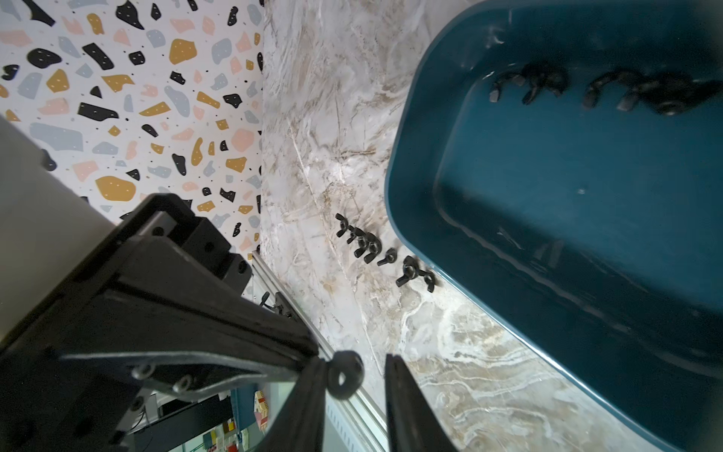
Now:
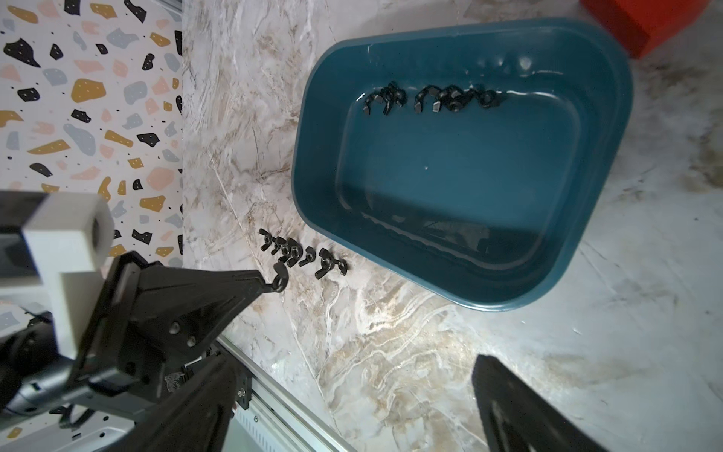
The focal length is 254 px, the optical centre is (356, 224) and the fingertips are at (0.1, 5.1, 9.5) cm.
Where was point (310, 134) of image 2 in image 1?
[415, 127]
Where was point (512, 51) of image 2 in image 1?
out of view
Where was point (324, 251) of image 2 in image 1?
[409, 258]
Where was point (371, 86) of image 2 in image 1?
[508, 61]
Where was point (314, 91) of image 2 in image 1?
[431, 67]
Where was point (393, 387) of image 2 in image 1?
[475, 426]
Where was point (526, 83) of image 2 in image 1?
out of view
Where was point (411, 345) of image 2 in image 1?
[509, 396]
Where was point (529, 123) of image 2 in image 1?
out of view
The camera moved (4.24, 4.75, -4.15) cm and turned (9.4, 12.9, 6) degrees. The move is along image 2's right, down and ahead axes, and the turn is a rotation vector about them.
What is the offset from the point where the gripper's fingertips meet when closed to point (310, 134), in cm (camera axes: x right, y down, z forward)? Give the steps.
Same point in image 1: (415, 127)
Lens distortion: small
Without the rotation = (415, 127) rotated by (-9.4, -12.9, -6) degrees = (348, 172)
Parallax in x = 348 - 310 = 38 px
Pixels from centre = 348 - 356 = -8 px
Depth = (focal length * move right - pixels from centre * move ahead) / parallax = (254 * 4.24 - (-8) * (-4.15)) / 38 = (1076.96 - 33.2) / 38 = 1043.76 / 38 = 27.5 cm
Right of the camera: about -4.9 cm
Down from the camera: about -9.1 cm
Offset = (right, down, depth) - fingertips = (-4.9, -9.1, 27.5) - (0.1, 5.1, 9.5) = (-5.0, -14.2, 18.0) cm
Between the fingers? no
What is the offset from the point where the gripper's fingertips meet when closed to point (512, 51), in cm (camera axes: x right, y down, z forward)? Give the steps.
Same point in image 1: out of view, so can't triangulate
Estimated depth: about 16.7 cm
Right of the camera: about 10.4 cm
Down from the camera: about -10.6 cm
Offset = (right, down, depth) - fingertips = (10.4, -10.6, 16.7) - (0.1, 5.1, 9.5) = (10.3, -15.7, 7.2) cm
Between the fingers? no
